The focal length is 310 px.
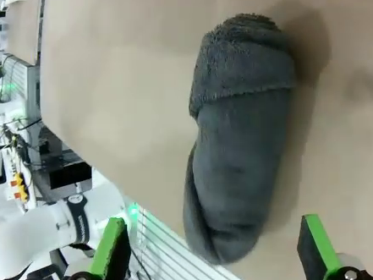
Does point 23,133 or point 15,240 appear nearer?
point 15,240

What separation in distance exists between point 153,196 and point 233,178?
0.22 meters

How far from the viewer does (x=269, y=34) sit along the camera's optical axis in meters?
0.20

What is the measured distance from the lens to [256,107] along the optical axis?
20.2 cm

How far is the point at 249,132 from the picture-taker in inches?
8.19

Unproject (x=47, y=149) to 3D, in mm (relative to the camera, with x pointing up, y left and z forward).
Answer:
(-54, 883, 1818)

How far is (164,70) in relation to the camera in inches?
14.49

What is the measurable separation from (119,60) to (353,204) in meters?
0.37

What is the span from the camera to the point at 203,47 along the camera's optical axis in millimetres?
219

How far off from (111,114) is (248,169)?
31.7cm

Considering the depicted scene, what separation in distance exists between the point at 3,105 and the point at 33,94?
0.19m

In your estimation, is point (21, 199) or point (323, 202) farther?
point (21, 199)

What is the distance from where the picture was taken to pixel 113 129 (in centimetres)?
48.5

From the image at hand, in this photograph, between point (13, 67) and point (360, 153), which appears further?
point (13, 67)

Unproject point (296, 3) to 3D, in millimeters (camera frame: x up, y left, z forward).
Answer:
(115, -90, 229)

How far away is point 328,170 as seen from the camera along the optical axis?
0.23 metres

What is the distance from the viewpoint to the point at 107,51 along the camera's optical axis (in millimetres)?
469
